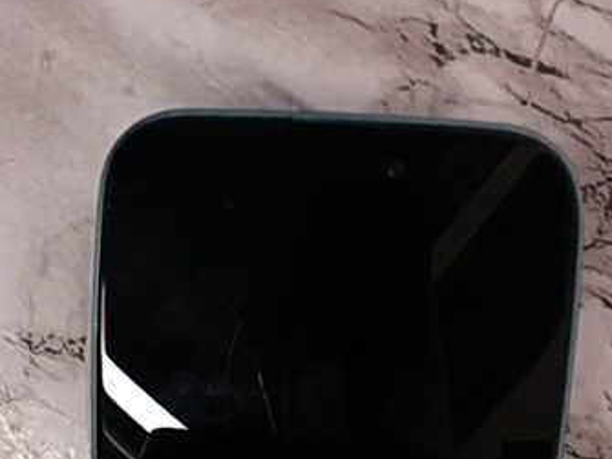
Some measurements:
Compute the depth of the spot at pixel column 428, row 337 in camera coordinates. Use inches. Somewhere near 3.7 in.
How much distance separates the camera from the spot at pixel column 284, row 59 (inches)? Around 4.5 in.
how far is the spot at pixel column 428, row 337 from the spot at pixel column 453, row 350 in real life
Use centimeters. That's roughly 0.5 cm.
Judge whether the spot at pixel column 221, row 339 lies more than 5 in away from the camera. no
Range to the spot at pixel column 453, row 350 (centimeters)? It's 9.4 cm away.
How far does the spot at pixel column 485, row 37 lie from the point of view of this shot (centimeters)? I'd estimate 11.5 cm.
